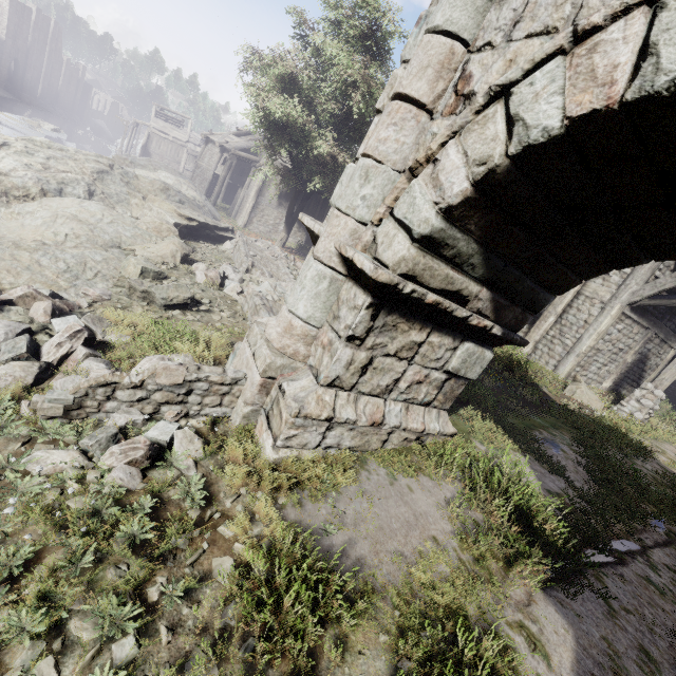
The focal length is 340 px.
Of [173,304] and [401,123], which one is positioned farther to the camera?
[173,304]

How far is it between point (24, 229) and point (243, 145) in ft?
105

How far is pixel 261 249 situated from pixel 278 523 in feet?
42.9

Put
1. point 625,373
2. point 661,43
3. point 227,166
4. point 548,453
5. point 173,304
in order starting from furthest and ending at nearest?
point 227,166
point 625,373
point 173,304
point 548,453
point 661,43

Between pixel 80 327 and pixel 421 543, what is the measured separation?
5.40 meters

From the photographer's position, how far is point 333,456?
436 cm

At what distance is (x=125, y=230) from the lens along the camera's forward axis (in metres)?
10.8

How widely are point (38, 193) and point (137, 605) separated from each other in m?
13.9

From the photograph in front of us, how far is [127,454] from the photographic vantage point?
3350 millimetres

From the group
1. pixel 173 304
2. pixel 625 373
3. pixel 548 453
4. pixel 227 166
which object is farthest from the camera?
pixel 227 166

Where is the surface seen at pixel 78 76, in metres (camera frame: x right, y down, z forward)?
(-50.20, -50.61, 65.44)

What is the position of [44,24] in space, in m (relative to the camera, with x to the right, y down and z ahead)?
(-46.61, -49.80, 53.75)

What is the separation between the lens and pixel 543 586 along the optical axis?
3.48 metres

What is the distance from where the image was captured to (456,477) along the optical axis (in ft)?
15.2

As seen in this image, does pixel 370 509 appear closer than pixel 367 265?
No

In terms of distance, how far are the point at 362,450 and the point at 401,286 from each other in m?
2.44

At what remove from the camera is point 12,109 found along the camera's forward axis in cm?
4444

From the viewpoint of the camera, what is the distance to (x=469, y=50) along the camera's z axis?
3.31m

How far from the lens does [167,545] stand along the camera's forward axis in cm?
280

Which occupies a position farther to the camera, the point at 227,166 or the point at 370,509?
the point at 227,166

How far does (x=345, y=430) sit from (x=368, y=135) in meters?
3.88

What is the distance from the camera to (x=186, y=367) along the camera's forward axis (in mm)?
4062

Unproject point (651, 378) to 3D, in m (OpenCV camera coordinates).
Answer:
(13.07, 1.70, 14.10)
